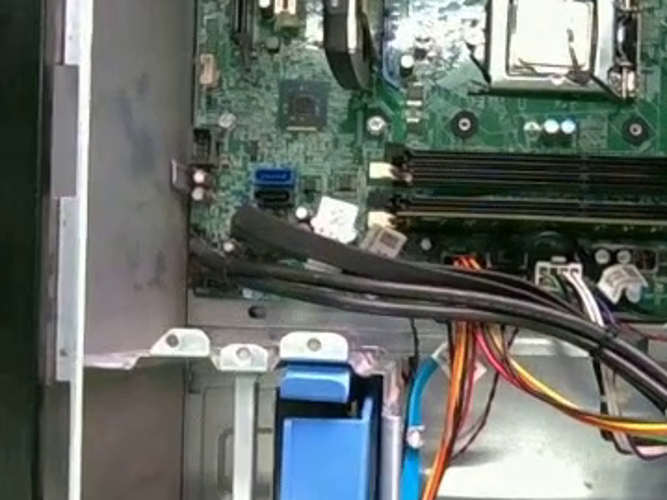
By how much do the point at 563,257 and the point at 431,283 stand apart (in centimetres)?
7.3

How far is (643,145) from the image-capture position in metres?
0.317

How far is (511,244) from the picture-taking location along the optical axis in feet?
1.009

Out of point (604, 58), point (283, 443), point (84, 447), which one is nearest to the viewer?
point (283, 443)

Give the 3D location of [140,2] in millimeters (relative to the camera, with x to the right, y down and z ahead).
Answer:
(-71, -91, 291)

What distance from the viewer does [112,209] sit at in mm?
263

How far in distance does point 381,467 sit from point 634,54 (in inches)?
8.81

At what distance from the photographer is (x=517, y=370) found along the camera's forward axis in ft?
0.827

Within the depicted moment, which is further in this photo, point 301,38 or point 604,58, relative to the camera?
point 301,38

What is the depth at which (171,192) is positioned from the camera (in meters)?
0.320

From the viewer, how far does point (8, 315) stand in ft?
0.583

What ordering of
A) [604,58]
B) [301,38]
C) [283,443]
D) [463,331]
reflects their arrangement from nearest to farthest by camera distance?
[283,443] → [463,331] → [604,58] → [301,38]

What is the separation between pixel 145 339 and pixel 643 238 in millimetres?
211

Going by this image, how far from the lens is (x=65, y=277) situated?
0.184 metres

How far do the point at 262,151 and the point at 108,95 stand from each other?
3.40 inches

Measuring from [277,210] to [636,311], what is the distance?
0.162m

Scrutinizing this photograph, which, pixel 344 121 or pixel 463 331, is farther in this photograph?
pixel 344 121

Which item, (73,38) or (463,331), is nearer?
(73,38)

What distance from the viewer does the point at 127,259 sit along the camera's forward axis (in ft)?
0.901

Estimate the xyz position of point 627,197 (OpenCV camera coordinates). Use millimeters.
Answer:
(127, -23, 312)

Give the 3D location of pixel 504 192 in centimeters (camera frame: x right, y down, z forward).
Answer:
(7.3, -2.4, 31.5)

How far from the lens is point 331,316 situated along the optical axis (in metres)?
0.334

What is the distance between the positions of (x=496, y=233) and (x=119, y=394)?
0.536 ft
